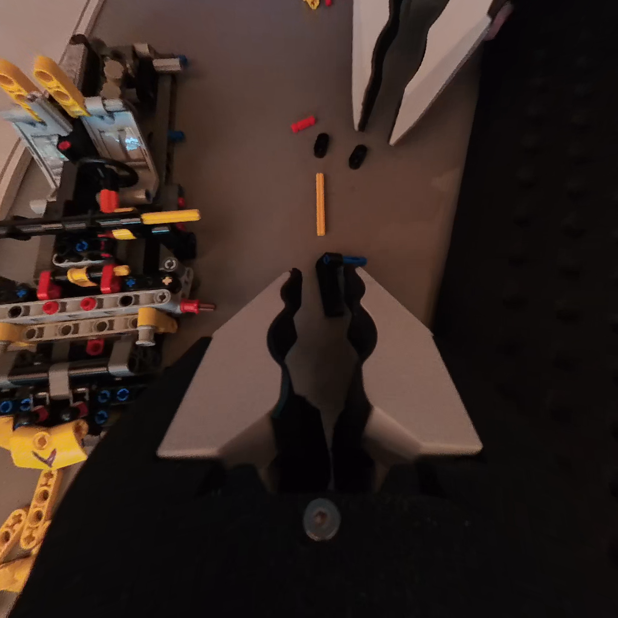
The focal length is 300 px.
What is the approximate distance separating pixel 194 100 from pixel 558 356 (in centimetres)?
25.4

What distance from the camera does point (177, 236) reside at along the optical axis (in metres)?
0.149

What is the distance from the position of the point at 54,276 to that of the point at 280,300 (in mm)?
111

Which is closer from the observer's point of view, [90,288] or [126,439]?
[126,439]

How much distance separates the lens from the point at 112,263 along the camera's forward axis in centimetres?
14.9

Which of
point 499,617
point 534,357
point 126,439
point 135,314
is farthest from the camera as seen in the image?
point 135,314

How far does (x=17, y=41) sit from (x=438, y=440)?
1.171 feet

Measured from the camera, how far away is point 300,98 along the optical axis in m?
0.199

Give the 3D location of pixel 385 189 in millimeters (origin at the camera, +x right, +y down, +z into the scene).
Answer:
(46, -71, 176)

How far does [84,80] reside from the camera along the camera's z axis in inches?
6.21

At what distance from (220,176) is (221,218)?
29 mm

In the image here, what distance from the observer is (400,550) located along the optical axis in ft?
0.150

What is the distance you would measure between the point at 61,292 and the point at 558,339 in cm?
22.7

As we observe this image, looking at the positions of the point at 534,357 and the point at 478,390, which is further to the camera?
the point at 534,357

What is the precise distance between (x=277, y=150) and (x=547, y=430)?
0.200m

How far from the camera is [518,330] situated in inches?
5.04

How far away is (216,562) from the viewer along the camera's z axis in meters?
0.046

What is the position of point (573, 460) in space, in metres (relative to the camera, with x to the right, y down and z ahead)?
(0.104, 0.059, 0.113)

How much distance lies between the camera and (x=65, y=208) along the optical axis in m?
0.137

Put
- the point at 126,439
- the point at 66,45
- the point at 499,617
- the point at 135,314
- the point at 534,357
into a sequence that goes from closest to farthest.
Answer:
the point at 499,617, the point at 126,439, the point at 534,357, the point at 135,314, the point at 66,45

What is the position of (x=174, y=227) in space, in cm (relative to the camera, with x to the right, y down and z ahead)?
(-6.3, -3.9, 14.7)

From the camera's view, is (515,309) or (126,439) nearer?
(126,439)

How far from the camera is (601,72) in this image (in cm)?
16.3
